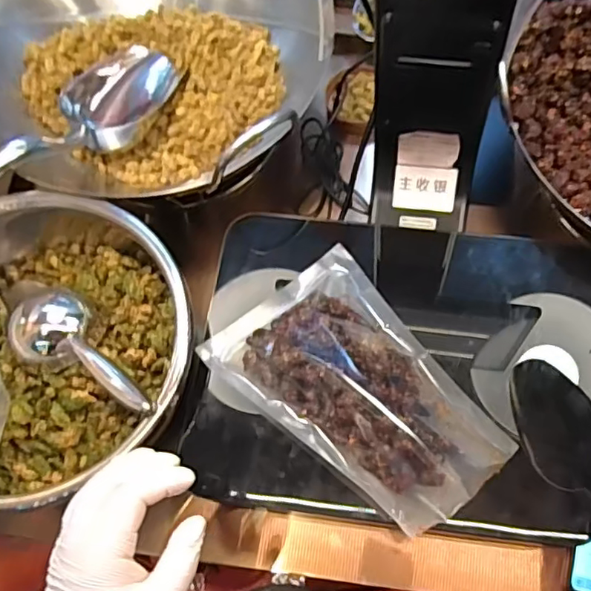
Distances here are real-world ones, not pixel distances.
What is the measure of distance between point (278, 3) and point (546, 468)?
501 mm

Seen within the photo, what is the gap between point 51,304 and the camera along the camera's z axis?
537 millimetres

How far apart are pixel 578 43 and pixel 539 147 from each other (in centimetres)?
10.0

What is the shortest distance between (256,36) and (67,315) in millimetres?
353

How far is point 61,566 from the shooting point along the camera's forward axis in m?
0.336

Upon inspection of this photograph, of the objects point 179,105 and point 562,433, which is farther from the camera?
point 179,105

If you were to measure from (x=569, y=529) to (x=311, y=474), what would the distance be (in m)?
0.219

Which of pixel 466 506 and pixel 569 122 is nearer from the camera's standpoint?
pixel 466 506

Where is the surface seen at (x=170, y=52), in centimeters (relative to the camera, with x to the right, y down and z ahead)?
(-12.9, -25.4, 68.6)

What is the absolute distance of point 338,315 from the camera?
1.586 ft

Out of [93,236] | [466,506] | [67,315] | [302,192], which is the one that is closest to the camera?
[466,506]

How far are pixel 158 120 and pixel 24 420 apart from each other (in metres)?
0.338

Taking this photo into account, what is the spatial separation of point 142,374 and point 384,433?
0.228 m

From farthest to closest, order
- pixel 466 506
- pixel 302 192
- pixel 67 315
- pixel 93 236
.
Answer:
pixel 302 192, pixel 93 236, pixel 67 315, pixel 466 506

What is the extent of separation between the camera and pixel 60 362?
1.719 ft

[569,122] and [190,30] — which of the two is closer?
[569,122]

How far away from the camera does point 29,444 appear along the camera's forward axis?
0.499 metres

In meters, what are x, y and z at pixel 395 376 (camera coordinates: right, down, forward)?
(0.083, 0.067, 0.443)

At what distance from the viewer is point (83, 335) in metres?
0.526

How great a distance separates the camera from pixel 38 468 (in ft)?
1.609

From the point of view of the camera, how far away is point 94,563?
32.3 centimetres

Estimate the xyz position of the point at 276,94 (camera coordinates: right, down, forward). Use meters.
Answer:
(-0.014, -0.207, 0.654)

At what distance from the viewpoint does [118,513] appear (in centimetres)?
33.6
